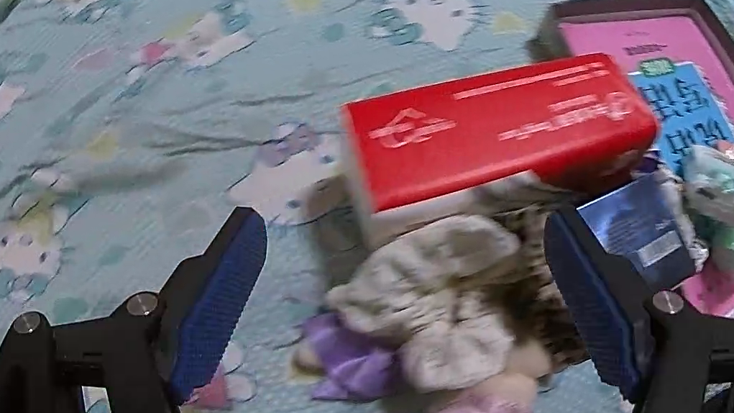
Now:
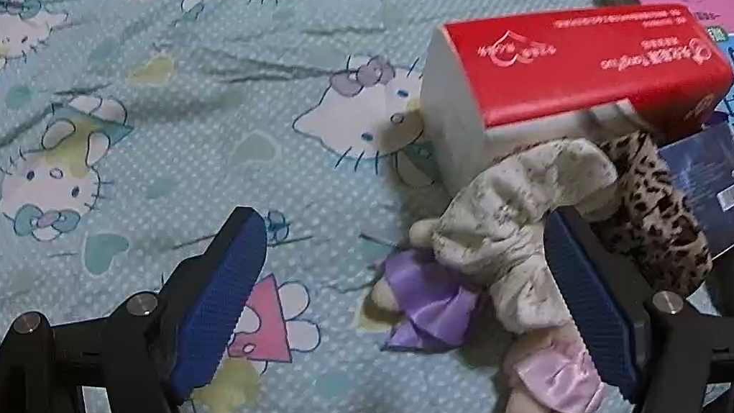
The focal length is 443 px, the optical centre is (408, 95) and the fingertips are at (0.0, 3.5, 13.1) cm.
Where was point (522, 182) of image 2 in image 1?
[416, 259]
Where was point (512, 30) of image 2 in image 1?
[413, 106]
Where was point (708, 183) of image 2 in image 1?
[629, 240]
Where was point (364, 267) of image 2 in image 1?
[291, 326]
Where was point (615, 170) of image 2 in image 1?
[516, 240]
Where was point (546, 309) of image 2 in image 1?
[446, 372]
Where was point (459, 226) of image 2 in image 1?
[362, 297]
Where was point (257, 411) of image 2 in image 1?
out of view
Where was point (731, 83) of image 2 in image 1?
[658, 131]
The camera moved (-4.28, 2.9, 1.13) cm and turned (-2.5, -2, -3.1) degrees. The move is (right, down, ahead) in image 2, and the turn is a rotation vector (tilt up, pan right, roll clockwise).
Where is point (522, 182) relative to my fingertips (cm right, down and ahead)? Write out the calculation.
Same point in image 1: (416, 259)
Lens distortion: small
Without the rotation = (416, 259) rotated by (2.5, 2, 3.1) degrees = (423, 238)
Disparity in x = 423 - 522 = -99 px
Pixels from centre = 423 - 408 = 15 px
Depth = (focal length · move right - pixels from centre · move ahead) / disparity = (443 · (-4.28) - 15 · 1.13) / (-99) = (-1896.04 - 16.95) / (-99) = -1912.99 / (-99) = 19.3 cm
Right of the camera ≈ 5.2 cm
Down from the camera ≈ 4.0 cm
From the fingertips = (right, down, depth) - fingertips = (5.2, 4.0, 19.3) - (0.0, 3.5, 13.1) = (5.2, 0.5, 6.2) cm
Is that point where the fingertips would close? no
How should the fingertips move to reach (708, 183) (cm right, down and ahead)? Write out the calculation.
Same point in image 1: (629, 240)
Lens distortion: too large to triangulate
Depth ≈ 20.6 cm
Right of the camera ≈ 17.1 cm
Down from the camera ≈ 5.0 cm
From the fingertips = (right, down, depth) - fingertips = (17.1, 5.0, 20.6) - (0.0, 3.5, 13.1) = (17.1, 1.5, 7.5) cm
Is that point where the fingertips would close? no
